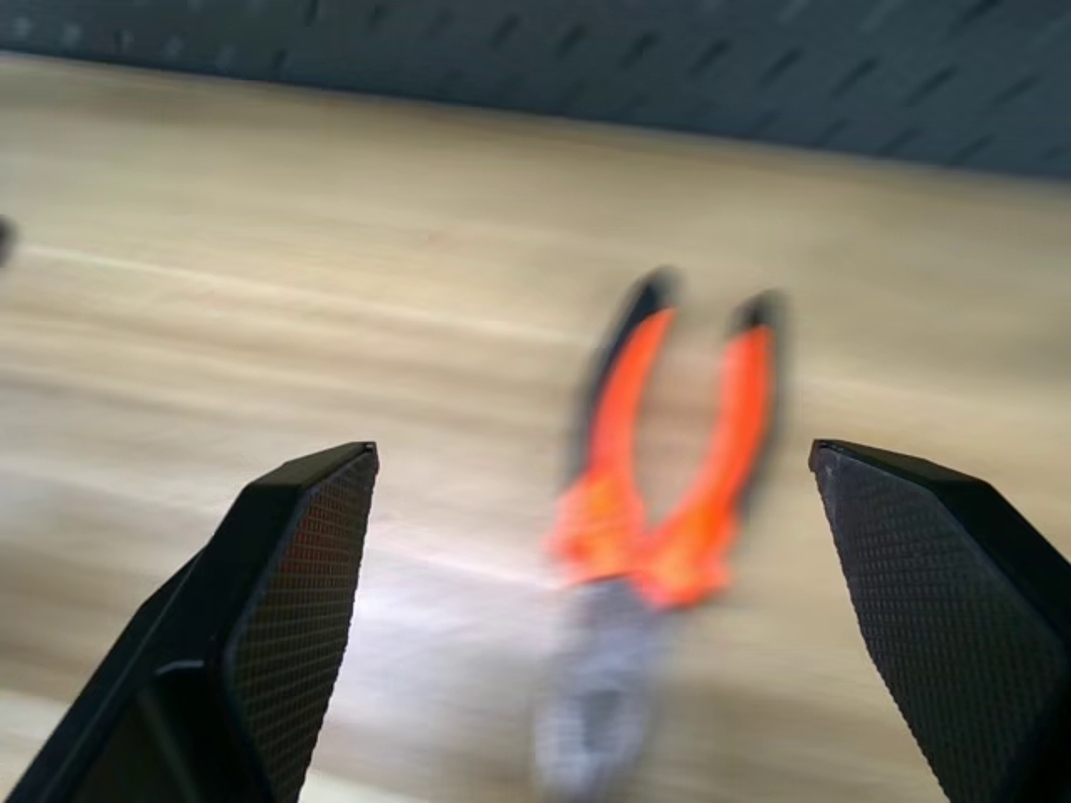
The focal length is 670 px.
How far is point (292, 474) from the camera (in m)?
0.083
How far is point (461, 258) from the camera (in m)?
0.240
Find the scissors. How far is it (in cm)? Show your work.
Pixel: (633, 572)
Edge pixels: (557, 520), (726, 562)
Span in pixels = √((726 − 557)² + (562 − 520)²) = 174 px
Physical span ≈ 4.9 cm
Distance from the camera = focal length × physical span ÷ span in pixels = 670 × 4.9 ÷ 174 = 18.9 cm
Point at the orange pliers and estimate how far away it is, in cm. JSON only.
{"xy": [675, 559], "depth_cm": 18.4}
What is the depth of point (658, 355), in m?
0.216
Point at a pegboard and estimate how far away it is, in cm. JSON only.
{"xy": [934, 82], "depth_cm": 21.3}
